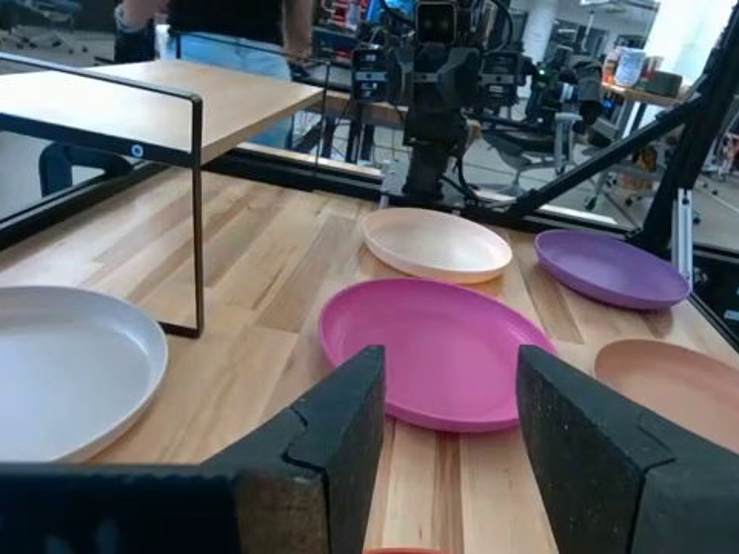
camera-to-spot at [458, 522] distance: 28 cm
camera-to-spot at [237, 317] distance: 43 cm
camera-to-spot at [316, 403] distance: 8 cm
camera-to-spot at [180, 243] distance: 54 cm
